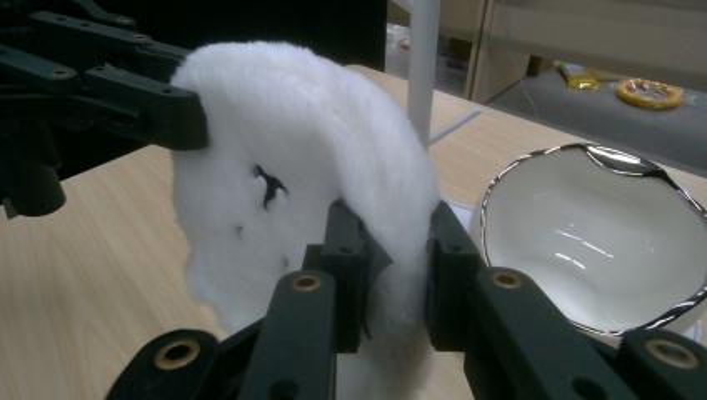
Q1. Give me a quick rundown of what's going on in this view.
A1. Dark gripper jaws are holding a fluffy white plush item over a light wood-look table, and another dark arm reaches in from the upper left. A shiny white bowl sits on the right. A white post stands behind, and a yellow ring-shaped item lies on a grey surface in the background.

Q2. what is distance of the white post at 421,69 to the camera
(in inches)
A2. Approx. 10 inches.

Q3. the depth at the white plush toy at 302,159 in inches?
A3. Approx. 4 inches.

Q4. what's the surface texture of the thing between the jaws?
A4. soft and fuzzy

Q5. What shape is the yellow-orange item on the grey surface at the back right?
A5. It's a round ring with a hole in the middle.

